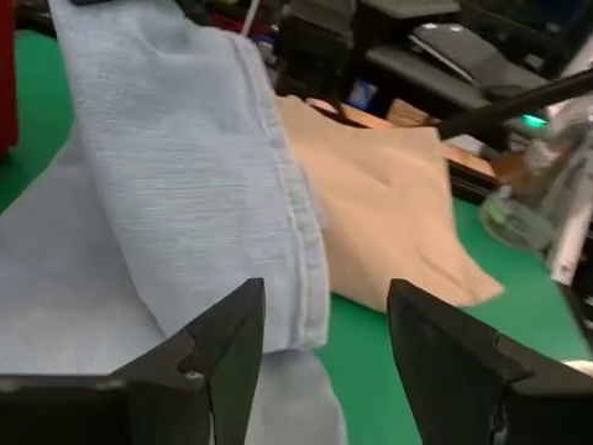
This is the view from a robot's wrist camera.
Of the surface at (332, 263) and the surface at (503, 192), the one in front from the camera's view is the surface at (332, 263).
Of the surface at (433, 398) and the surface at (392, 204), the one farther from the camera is the surface at (392, 204).
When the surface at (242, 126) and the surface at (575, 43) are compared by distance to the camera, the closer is the surface at (242, 126).
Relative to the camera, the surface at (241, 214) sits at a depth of 0.210 meters.
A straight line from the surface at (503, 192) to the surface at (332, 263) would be 0.283 meters long.
